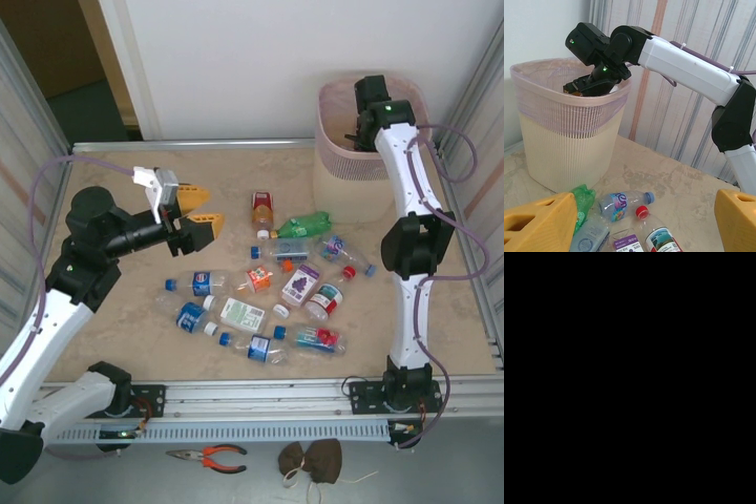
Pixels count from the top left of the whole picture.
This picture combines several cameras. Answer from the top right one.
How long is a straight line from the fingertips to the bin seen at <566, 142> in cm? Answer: ~39.1 cm
